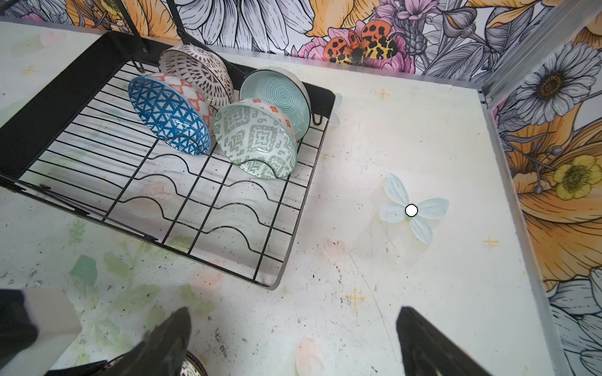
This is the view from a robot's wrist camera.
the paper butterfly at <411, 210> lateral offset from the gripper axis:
right 19 cm
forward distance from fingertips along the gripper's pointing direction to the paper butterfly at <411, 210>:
23 cm
